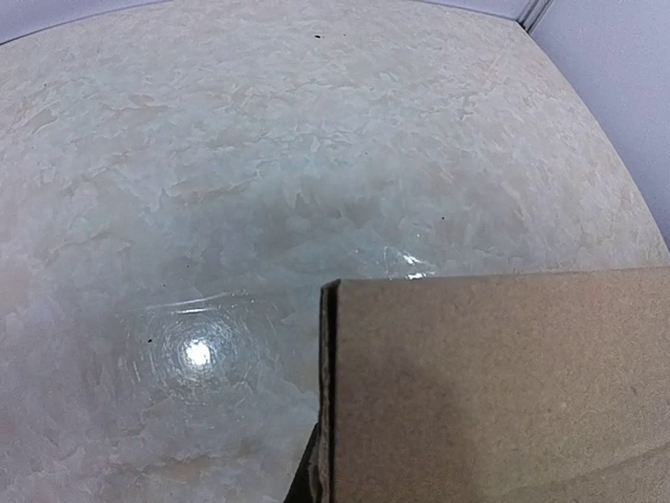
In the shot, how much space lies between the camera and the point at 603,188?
41.3 centimetres

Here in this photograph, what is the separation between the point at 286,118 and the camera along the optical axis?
12.82 inches

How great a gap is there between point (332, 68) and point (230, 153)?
16.2cm

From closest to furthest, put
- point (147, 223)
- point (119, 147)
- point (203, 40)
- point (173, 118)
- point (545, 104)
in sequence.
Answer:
point (147, 223)
point (119, 147)
point (173, 118)
point (203, 40)
point (545, 104)

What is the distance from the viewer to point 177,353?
226mm

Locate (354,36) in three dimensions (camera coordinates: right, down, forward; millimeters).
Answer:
(23, -270, 410)

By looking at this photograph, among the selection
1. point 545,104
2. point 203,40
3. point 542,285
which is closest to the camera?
point 542,285

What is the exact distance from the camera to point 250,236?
0.891ft

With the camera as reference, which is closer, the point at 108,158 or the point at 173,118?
the point at 108,158

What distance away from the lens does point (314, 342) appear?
0.250 metres

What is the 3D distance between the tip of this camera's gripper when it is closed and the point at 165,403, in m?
0.168

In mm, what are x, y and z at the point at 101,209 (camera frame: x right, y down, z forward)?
(-186, -34, 251)

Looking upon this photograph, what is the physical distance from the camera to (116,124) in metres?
0.285

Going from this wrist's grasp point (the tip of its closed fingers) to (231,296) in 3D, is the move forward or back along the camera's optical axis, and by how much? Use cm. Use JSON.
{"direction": "forward", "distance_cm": 15.6}

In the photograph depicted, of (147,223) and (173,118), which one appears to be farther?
(173,118)

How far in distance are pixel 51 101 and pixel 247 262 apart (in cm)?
28.2

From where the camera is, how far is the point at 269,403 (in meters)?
0.226

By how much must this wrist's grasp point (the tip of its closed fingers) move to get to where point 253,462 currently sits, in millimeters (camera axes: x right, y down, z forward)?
(-54, 85, 114)

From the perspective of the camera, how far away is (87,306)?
221 millimetres

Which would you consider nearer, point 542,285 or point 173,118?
point 542,285

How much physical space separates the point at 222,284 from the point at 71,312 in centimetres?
11.7

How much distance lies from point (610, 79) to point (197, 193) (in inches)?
27.64

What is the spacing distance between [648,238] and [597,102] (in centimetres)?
29.7

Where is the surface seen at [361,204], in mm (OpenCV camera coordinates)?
(21, -39, 305)

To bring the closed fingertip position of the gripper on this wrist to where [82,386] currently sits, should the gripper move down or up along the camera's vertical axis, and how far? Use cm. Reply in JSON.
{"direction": "down", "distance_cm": 4.0}

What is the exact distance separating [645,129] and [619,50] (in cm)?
15.0

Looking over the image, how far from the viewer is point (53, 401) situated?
0.188 meters
